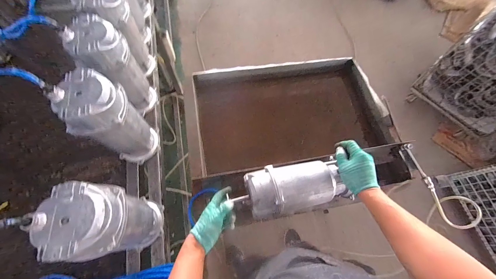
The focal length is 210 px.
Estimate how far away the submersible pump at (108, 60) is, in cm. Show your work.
Edges: (62, 33), (154, 102)
Real size: about 34.7 cm
Apparent size = sqrt((154 - 62)^2 + (102 - 33)^2) = 115 px
Distance from the camera = focal length * real size / apparent size = 210 * 34.7 / 115 = 63.4 cm
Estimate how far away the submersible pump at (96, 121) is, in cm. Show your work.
Edges: (53, 87), (159, 145)
Real size: about 32.7 cm
Apparent size = sqrt((159 - 53)^2 + (145 - 87)^2) = 121 px
Distance from the camera = focal length * real size / apparent size = 210 * 32.7 / 121 = 56.8 cm
